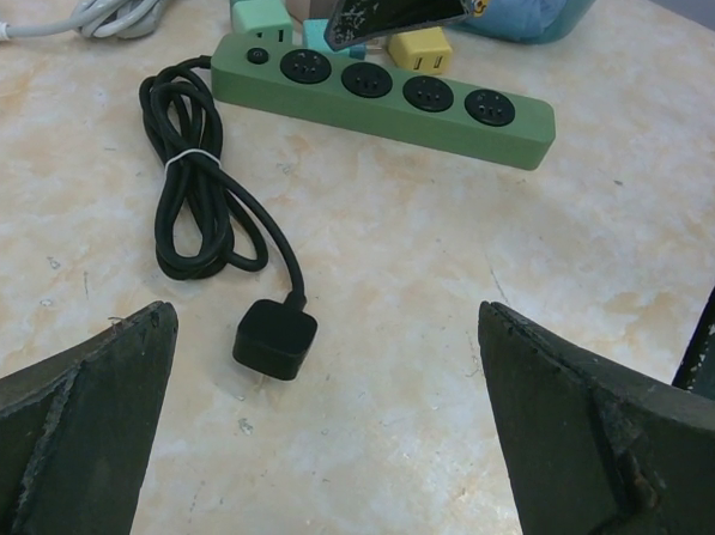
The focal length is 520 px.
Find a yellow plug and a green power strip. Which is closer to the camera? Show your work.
Yellow plug: at (417, 47), depth ~ 40.6 cm
Green power strip: at (471, 121), depth ~ 36.0 cm
Compare the depths: 36.0 < 40.6
Closer to the camera: green power strip
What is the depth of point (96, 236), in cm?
30.7
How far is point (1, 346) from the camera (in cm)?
26.4
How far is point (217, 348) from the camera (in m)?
0.277
